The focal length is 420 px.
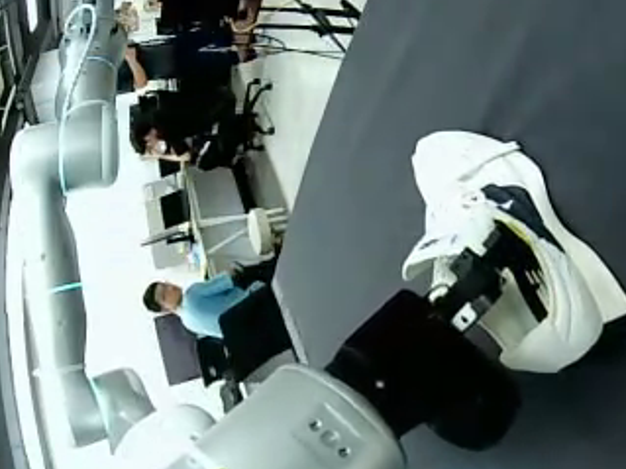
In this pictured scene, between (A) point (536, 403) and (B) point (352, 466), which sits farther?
(A) point (536, 403)

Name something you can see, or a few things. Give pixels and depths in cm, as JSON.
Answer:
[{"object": "shoe", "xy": [581, 297], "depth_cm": 27.0}]

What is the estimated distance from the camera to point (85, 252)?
3.556m

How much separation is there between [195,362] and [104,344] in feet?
2.741

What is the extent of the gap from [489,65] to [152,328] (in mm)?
3476

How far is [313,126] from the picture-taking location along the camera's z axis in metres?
2.704

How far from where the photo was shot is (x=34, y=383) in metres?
2.784

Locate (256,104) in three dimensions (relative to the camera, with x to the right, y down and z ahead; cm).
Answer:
(-55.8, -123.3, 378.0)

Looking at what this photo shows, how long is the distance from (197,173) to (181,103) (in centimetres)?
86.1

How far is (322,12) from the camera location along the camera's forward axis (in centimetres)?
148.8

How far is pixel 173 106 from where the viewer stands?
328.5 centimetres

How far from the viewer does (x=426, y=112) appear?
49.6cm

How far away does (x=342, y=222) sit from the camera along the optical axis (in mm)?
762

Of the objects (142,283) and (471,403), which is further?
(142,283)

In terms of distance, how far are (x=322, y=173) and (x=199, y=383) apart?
114.17 inches

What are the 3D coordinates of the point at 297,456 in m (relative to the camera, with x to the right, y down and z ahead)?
(-0.009, 0.094, 0.160)

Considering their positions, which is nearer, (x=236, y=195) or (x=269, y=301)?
(x=269, y=301)

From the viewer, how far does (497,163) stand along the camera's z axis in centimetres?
36.3
